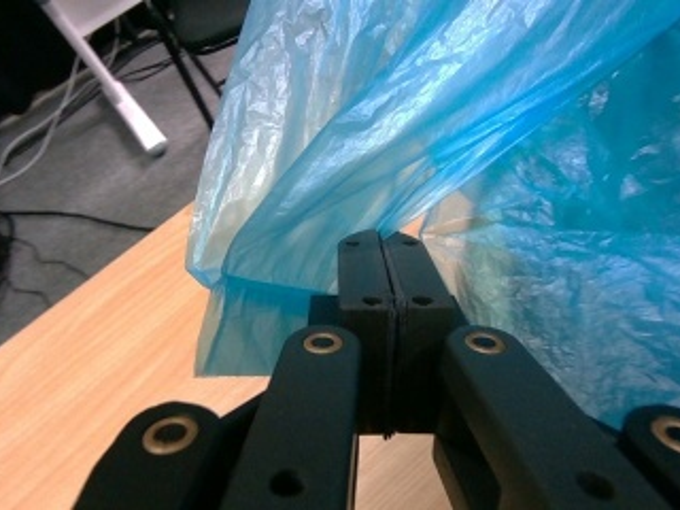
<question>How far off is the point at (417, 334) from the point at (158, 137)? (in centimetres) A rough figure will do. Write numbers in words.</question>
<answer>one hundred fifty-three centimetres</answer>
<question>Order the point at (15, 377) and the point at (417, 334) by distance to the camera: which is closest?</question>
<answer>the point at (417, 334)</answer>
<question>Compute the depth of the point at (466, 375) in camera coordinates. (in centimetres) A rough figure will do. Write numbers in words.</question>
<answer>seven centimetres</answer>
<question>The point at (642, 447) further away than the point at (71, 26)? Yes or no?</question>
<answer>no</answer>
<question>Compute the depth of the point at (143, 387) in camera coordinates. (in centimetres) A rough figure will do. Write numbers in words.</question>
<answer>thirty-two centimetres</answer>
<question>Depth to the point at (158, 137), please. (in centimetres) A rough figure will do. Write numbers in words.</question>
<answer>one hundred forty-four centimetres</answer>
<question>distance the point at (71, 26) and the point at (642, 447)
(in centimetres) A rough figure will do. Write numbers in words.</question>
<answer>one hundred seventy-four centimetres</answer>
